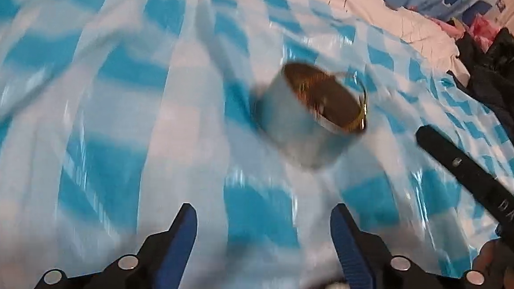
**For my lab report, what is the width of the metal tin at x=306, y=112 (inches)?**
approximately 3.3 in

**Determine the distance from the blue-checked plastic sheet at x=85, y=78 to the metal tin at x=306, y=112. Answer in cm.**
approximately 16.9 cm

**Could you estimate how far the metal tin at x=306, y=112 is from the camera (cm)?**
approximately 20.6 cm

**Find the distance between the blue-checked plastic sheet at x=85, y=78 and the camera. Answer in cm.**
approximately 16.4 cm

